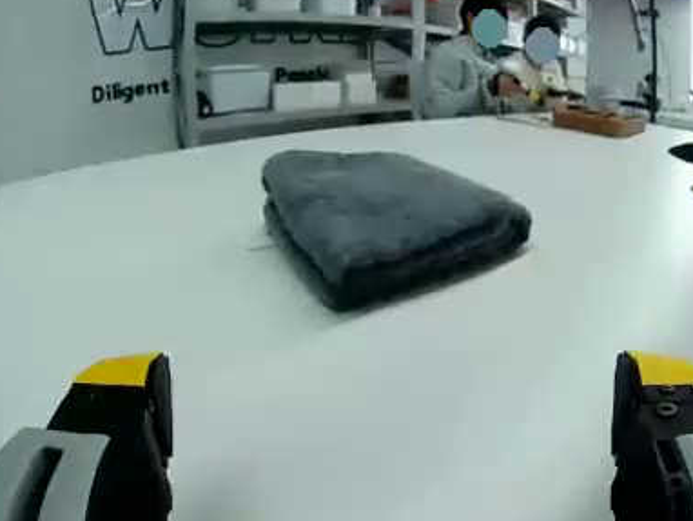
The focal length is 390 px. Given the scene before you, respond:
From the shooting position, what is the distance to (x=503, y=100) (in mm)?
1441

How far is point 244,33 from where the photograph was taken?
2.21 metres

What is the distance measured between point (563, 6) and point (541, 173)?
4077 millimetres

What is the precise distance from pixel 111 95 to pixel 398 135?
79.63 inches

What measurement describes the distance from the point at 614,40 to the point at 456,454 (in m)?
6.58

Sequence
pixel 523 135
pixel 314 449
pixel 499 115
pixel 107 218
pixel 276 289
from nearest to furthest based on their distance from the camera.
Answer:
1. pixel 314 449
2. pixel 276 289
3. pixel 107 218
4. pixel 523 135
5. pixel 499 115

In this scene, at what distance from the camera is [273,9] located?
67.24 inches

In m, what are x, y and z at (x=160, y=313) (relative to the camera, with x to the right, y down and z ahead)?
(-0.130, 0.041, 0.246)

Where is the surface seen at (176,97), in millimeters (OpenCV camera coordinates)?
(-1131, -996, 2161)

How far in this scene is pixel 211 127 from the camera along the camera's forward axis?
189.5cm

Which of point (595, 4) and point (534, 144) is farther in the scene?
point (595, 4)

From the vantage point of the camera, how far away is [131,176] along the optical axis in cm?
62.1

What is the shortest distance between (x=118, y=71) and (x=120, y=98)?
6.85 inches

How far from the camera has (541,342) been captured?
0.20 m

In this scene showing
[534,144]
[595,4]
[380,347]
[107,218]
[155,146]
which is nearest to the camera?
[380,347]

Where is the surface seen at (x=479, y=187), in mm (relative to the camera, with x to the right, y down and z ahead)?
(118, -63, 323)

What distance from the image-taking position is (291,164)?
0.33m

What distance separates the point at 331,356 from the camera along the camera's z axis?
0.693 ft

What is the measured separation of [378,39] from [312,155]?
2932mm

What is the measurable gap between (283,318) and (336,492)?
0.13m

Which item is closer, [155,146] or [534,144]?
[534,144]

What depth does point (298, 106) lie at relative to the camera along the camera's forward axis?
7.256 feet

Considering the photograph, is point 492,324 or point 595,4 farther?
point 595,4
